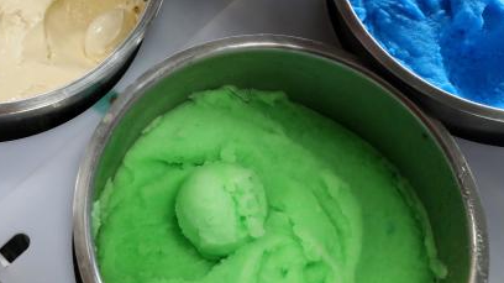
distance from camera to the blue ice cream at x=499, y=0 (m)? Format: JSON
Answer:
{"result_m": 0.588}
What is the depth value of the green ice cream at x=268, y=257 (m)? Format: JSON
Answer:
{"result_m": 0.556}
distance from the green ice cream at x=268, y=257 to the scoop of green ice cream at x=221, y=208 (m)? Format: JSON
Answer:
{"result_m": 0.036}
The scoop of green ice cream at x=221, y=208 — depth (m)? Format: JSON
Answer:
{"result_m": 0.553}
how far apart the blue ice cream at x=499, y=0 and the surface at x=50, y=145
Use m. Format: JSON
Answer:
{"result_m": 0.256}
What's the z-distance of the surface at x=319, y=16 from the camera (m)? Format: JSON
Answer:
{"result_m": 0.634}
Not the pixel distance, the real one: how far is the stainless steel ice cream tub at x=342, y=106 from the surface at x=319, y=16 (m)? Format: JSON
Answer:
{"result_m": 0.058}
